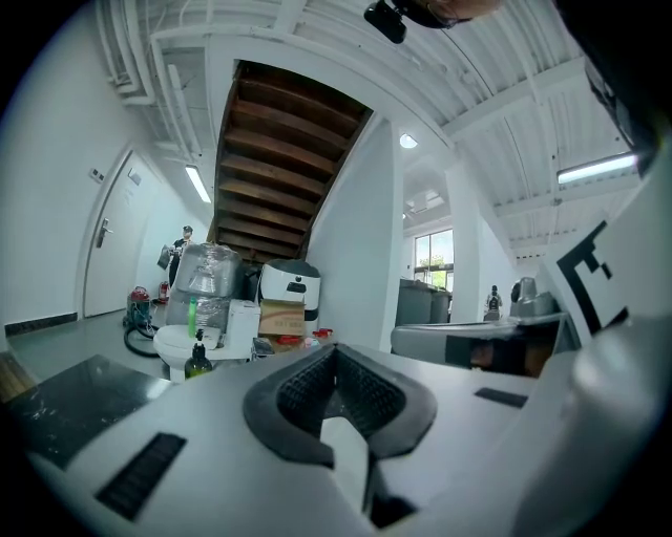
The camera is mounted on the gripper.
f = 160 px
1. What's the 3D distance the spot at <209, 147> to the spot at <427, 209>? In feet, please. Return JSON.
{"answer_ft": 21}
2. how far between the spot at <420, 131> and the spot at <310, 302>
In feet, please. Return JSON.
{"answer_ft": 6}
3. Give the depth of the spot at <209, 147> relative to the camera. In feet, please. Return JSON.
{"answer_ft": 5}
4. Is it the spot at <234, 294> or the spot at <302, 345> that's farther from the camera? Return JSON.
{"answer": "spot at <234, 294>"}
